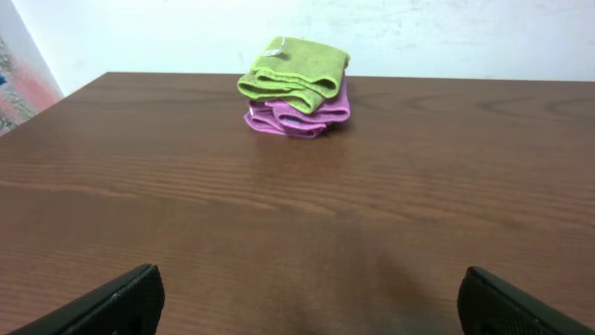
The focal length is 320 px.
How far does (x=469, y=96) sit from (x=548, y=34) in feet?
0.567

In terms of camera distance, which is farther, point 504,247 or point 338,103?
point 338,103

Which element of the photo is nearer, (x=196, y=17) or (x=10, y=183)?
(x=10, y=183)

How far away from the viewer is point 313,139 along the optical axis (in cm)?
43.7

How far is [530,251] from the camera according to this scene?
0.273m

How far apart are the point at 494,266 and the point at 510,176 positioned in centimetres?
13.4

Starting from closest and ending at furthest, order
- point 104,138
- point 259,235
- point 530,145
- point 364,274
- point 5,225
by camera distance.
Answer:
point 364,274 < point 259,235 < point 5,225 < point 530,145 < point 104,138

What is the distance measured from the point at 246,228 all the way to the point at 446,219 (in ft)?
0.641

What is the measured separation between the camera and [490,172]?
0.357 m

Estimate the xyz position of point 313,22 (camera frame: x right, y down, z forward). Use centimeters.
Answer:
(3.0, -25.9, 57.6)

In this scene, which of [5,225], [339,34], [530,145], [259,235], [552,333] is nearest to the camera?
[552,333]

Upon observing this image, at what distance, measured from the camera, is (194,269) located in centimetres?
28.5

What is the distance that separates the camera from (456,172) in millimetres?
361

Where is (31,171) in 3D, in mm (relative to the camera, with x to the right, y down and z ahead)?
(-339, 6, 419)

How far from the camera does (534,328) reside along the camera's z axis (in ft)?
0.202

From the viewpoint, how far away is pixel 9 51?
0.701 m

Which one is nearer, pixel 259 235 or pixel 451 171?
pixel 259 235

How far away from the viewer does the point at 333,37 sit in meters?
0.585

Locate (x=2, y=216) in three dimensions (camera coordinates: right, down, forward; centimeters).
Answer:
(-31.8, 5.3, 35.6)

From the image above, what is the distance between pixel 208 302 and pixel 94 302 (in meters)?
0.206

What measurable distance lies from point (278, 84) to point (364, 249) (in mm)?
219

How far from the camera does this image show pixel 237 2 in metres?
0.582

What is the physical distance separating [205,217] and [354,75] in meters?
0.418
